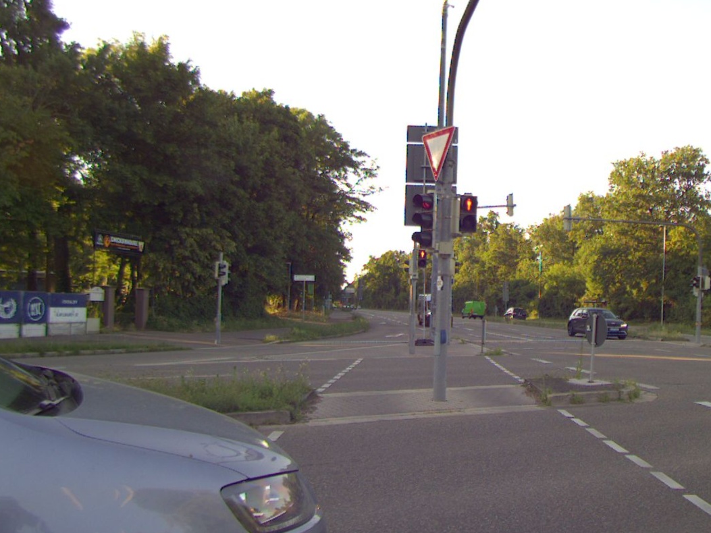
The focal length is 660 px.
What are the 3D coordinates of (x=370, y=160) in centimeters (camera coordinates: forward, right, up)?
(6427, 165, 970)

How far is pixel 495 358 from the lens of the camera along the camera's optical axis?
1685 cm

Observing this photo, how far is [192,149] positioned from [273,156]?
9.40 meters

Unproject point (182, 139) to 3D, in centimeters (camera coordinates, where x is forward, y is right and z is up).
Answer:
(3499, -845, 607)

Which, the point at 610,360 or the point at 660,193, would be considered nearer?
the point at 610,360

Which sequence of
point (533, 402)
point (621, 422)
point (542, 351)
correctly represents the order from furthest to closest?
point (542, 351) → point (533, 402) → point (621, 422)

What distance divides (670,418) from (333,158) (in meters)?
59.6

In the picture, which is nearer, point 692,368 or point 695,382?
point 695,382

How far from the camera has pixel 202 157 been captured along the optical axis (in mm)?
34451

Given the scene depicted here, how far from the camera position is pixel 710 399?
974 centimetres

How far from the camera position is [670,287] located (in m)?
63.0

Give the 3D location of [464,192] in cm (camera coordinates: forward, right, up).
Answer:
(992, 166, 107)

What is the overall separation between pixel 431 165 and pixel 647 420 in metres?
4.66

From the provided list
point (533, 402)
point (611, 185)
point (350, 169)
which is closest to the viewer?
point (533, 402)

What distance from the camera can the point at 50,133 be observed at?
91.2 ft

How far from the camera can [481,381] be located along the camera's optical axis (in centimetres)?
1162

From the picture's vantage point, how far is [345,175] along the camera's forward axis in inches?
2533

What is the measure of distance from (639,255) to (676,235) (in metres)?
5.60

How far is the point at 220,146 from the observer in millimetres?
37450

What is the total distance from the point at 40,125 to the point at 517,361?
21.4 m

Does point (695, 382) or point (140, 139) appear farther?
point (140, 139)

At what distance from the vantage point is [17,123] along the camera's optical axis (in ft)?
87.8

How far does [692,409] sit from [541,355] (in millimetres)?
9346
